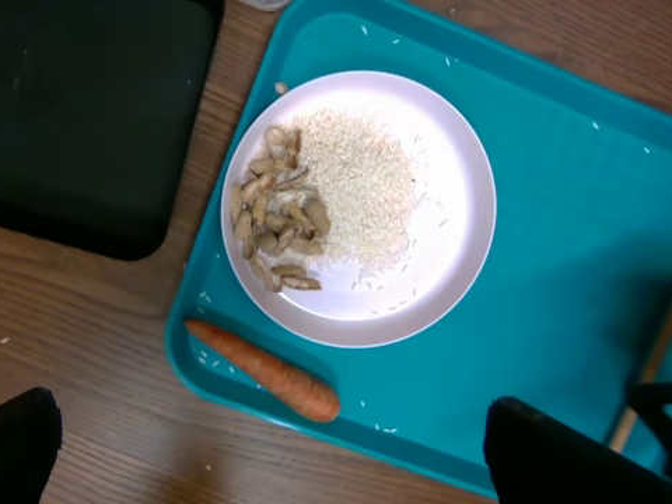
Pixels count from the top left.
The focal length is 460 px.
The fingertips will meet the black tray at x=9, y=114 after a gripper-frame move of one hundred eighty-three millimetres to the left, twenty-one millimetres up and two hundred fifty millimetres forward.
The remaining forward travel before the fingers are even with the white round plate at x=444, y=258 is two hundred twenty-three millimetres.
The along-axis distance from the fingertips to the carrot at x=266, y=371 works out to one hundred eighty millimetres.
